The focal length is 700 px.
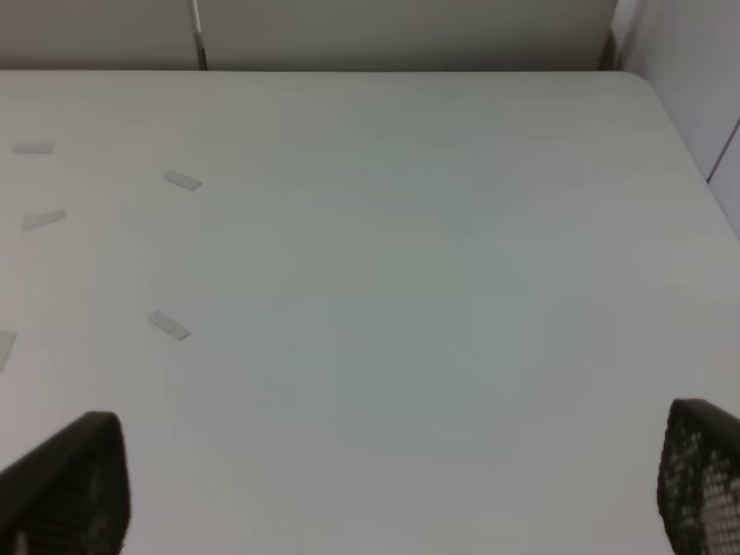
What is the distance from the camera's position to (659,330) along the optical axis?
1.574ft

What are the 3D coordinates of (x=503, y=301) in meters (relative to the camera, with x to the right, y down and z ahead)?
(0.091, 0.016, 0.491)

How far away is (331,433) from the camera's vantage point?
417 millimetres

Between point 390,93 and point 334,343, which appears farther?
point 390,93

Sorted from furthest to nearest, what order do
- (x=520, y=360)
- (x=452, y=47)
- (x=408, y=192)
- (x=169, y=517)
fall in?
(x=452, y=47), (x=408, y=192), (x=520, y=360), (x=169, y=517)

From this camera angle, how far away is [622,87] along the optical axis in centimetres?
67.9

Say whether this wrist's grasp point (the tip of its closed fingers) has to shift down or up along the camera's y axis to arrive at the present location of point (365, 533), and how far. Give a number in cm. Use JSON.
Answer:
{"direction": "down", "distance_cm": 10.6}

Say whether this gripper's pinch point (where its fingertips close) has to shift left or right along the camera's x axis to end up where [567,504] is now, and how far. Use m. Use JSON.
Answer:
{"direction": "right", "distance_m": 0.105}

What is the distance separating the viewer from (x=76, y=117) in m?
0.615

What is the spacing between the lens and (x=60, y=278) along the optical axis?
0.491m

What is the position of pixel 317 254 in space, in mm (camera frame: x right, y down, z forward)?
(-40, -17, 515)

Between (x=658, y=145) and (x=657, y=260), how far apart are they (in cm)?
14.6

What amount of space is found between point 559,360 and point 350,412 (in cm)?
14.1

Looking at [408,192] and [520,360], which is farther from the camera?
[408,192]

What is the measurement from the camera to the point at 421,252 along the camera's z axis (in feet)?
1.706

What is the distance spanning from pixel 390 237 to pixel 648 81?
1.120ft

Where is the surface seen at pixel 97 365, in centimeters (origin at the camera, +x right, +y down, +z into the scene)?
(-17.2, 5.5, 44.4)

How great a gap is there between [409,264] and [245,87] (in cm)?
26.4

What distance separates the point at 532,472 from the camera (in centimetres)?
40.5

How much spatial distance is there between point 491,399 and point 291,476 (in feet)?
0.429

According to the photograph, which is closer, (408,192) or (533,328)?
(533,328)

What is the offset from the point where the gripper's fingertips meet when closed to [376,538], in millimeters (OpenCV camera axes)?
(0, 108, 256)

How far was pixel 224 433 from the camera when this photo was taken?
41.5cm

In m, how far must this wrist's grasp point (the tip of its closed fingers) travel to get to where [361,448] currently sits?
0.299

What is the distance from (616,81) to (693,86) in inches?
3.42

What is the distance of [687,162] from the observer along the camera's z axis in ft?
1.983

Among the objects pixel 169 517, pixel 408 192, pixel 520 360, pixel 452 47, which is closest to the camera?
pixel 169 517
